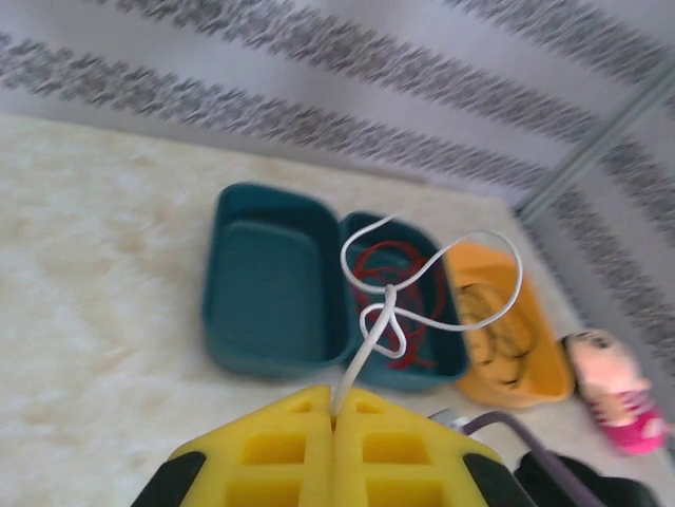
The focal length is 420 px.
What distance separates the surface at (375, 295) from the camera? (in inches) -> About 23.1 inches.
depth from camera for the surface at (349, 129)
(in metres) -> Looks like 0.682 metres.
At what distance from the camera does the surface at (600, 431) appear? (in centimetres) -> Close to 60.6 centimetres.
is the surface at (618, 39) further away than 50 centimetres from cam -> Yes.
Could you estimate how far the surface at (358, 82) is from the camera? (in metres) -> Close to 0.617 metres.
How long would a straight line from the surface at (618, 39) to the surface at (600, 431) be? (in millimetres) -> Around 610 millimetres.
